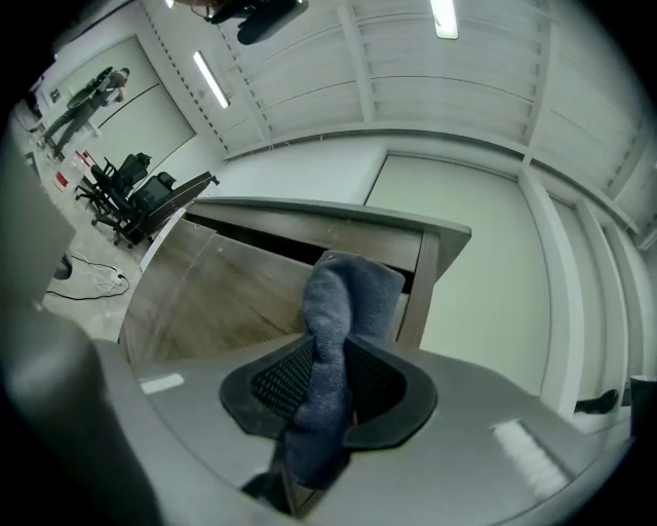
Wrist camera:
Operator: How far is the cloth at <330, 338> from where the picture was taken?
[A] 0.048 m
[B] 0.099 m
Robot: B
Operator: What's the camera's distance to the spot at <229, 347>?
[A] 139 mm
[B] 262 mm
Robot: A
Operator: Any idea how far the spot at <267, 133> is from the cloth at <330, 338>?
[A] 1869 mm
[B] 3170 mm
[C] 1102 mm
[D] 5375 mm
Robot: B
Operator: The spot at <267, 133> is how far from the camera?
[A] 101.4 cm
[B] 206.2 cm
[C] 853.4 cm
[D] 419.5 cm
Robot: B
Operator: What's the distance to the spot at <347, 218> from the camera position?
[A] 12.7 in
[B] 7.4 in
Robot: B
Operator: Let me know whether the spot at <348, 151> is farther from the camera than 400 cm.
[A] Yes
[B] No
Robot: B
